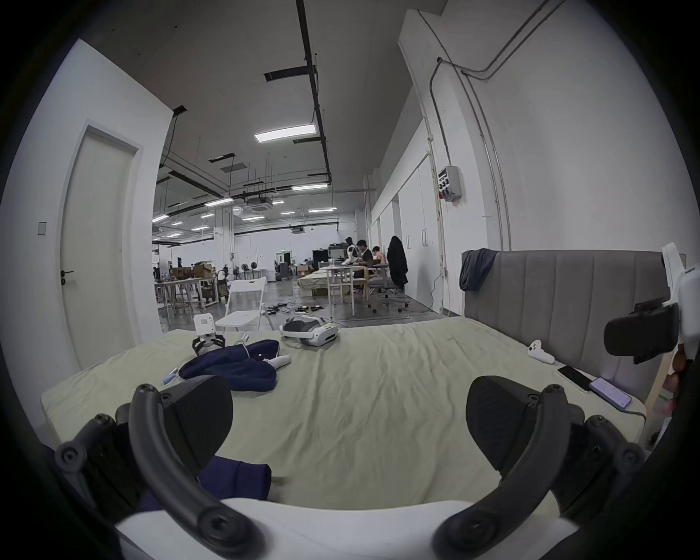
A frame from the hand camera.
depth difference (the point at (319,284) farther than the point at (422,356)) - 4.38 m
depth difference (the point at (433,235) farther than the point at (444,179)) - 0.85 m
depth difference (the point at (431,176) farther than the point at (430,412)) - 2.22 m
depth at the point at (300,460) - 0.29 m
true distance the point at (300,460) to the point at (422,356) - 0.56 m
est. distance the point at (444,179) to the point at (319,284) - 3.79 m
